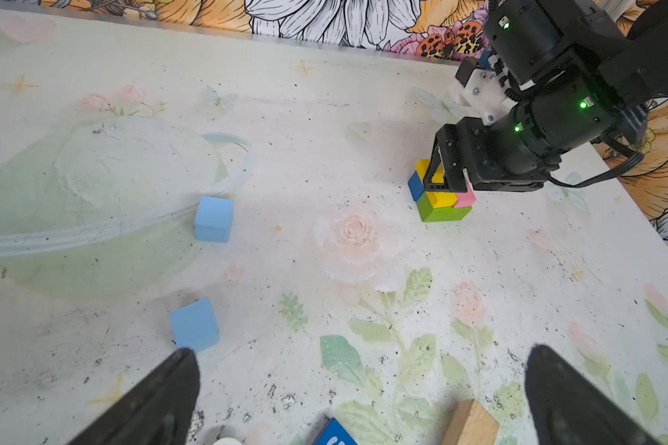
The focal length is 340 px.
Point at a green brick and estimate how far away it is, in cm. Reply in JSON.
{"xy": [431, 215], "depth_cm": 42.3}
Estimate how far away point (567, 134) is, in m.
0.275
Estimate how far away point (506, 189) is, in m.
0.360
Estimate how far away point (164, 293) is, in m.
0.296
